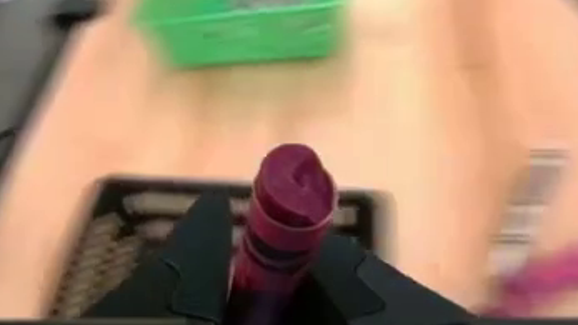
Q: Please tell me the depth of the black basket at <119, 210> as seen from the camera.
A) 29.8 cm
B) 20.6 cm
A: A)
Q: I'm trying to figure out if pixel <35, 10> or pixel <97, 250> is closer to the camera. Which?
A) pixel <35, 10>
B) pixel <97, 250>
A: B)
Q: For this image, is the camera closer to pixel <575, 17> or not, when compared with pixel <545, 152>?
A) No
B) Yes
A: A)
